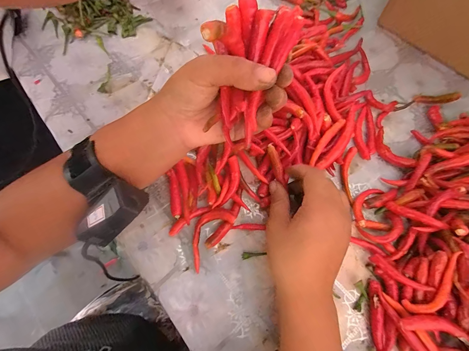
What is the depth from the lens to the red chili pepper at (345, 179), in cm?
30.1
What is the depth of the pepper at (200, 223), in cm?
26.8
